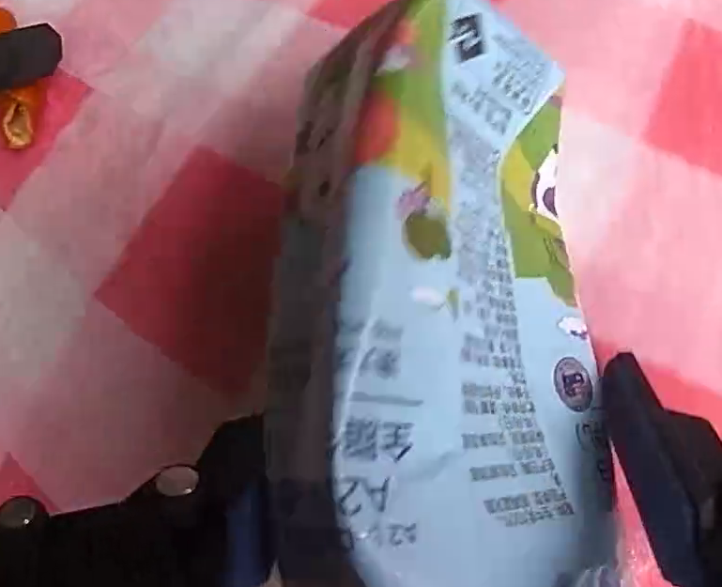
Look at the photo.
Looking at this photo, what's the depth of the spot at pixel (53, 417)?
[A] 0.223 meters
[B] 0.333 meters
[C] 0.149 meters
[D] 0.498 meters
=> C
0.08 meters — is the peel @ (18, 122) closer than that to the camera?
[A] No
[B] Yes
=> A
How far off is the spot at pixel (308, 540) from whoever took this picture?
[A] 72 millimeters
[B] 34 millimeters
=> A
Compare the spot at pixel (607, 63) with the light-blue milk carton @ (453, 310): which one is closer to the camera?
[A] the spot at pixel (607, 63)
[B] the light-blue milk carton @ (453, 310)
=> B
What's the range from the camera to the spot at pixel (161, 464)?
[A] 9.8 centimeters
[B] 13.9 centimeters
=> B
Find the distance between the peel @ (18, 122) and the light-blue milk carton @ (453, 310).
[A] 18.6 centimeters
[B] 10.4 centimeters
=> A
